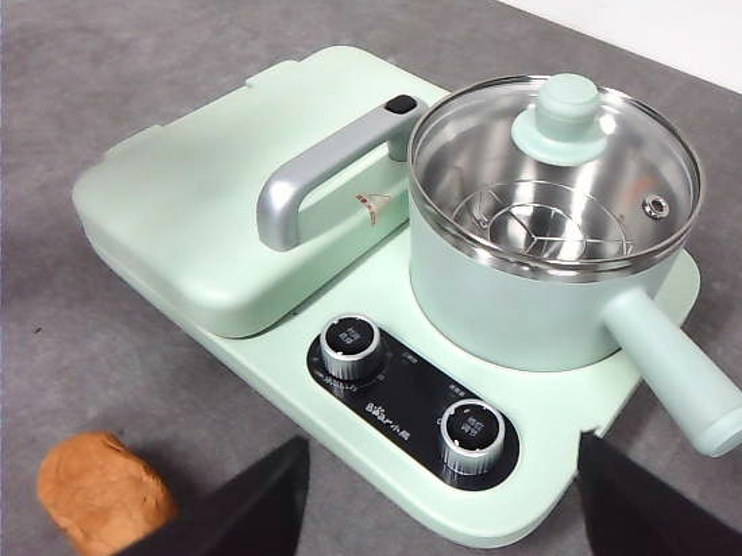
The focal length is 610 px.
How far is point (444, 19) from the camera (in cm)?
72.7
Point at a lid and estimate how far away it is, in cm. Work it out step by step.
Position in the image: (547, 176)
Edges: (412, 178), (700, 178)
Apparent span = 700 - 412 = 288 px
True span ≈ 15.4 cm
Depth = focal length × true span / apparent span = 610 × 15.4 / 288 = 32.6 cm
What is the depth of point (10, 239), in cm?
46.8
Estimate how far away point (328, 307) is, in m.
0.371
